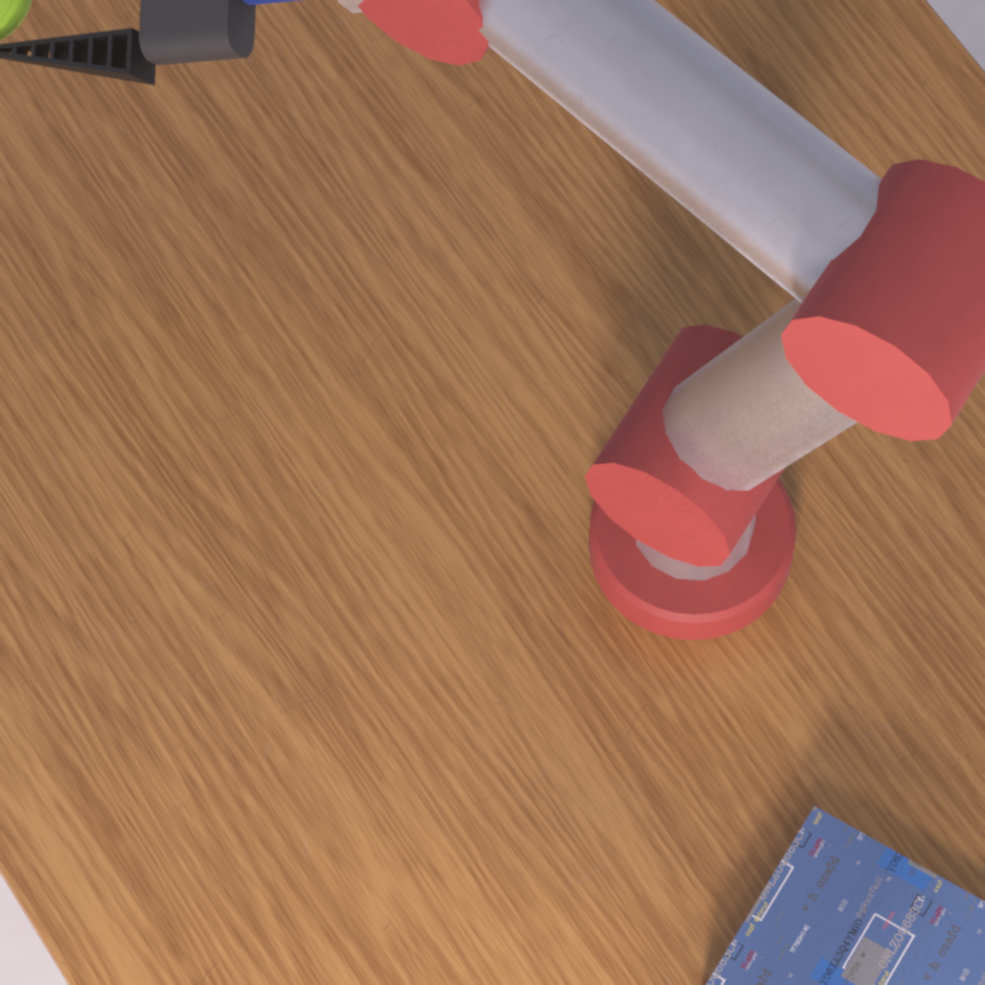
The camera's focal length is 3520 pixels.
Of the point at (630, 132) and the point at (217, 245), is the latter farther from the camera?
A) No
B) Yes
B)
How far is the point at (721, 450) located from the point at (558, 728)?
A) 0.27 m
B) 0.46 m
A)
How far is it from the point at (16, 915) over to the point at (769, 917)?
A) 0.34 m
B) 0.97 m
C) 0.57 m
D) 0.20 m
B)
